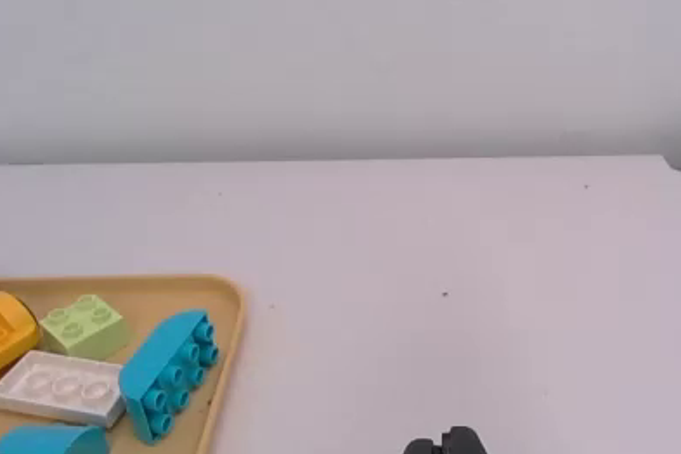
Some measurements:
<question>If you cut the photo in half but wanted to keep the blue block at 168,366, which half would you keep, right or left?</question>
<answer>Left</answer>
<question>If the white block at 56,387 drifted to the left in the image and the blue block at 168,366 didn't move, would the two get closer horizontally?</question>
<answer>No</answer>
<question>Which side of the frame should the arm head for if it wants to touch the white block at 56,387: left or right?</question>
<answer>Left</answer>
